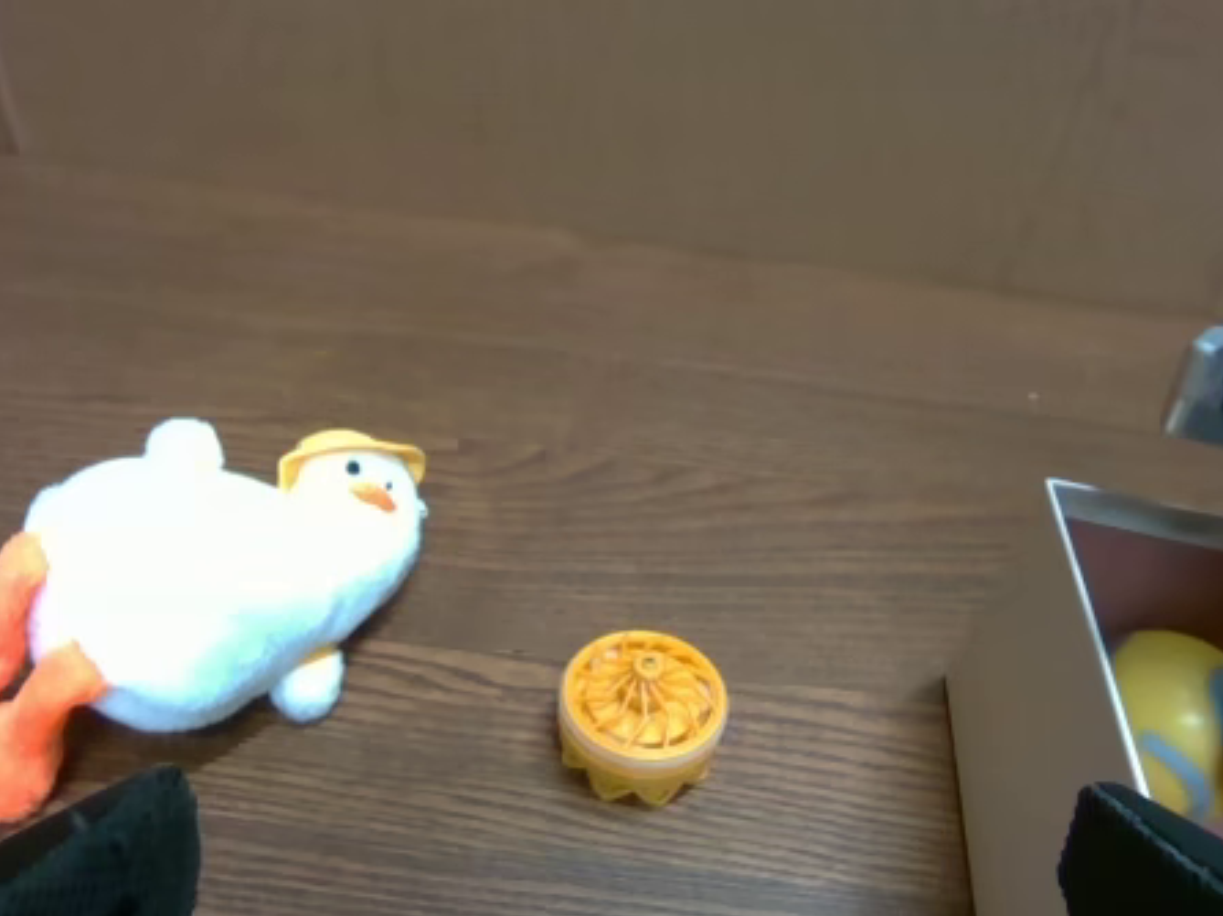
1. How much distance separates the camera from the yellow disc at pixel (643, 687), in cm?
about 27.5 centimeters
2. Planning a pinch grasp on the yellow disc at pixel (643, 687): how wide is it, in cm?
about 4.8 centimeters
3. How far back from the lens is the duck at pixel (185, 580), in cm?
about 23.6 centimeters
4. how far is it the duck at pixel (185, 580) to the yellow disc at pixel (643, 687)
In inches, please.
about 5.3 inches
